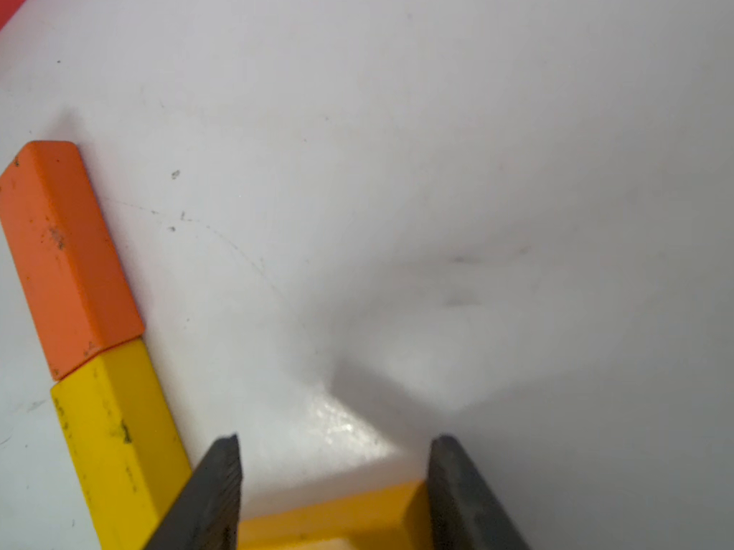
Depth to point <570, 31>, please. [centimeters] 7.8
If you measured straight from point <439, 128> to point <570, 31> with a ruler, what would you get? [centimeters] 2.6
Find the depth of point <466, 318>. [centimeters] 9.6
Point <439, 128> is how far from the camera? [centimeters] 9.0
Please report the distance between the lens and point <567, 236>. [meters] 0.086
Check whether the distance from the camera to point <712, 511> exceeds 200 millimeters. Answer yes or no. no
